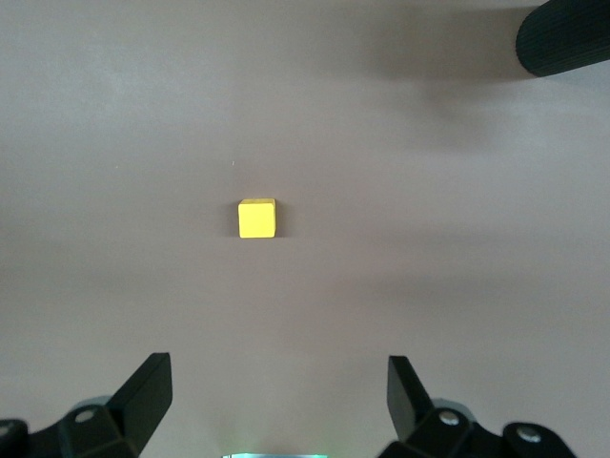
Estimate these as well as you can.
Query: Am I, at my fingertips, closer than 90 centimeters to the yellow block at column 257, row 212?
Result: yes
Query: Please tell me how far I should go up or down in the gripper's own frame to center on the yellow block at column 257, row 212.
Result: 4.3 centimeters up
